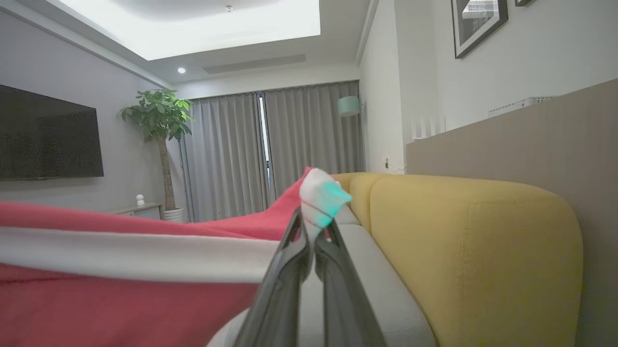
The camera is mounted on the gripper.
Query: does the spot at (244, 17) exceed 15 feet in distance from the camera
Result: No.
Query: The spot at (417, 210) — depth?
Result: ~2.5 feet.
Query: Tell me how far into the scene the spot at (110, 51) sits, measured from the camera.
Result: ~8.7 feet.
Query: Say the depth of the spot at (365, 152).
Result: ~11.5 feet.
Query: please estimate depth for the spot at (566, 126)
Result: ~1.8 feet.
